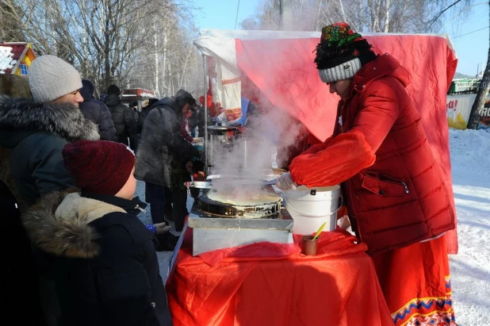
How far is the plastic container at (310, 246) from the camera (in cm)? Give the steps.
Opposite edges: (309, 235), (309, 255)
Actual size ~ 11.1 cm
Size in the image = 255 - 235 = 20 px
Focal length ~ 340 px
Depth = focal length * actual size / size in the image = 340 * 11.1 / 20 = 188.7 cm
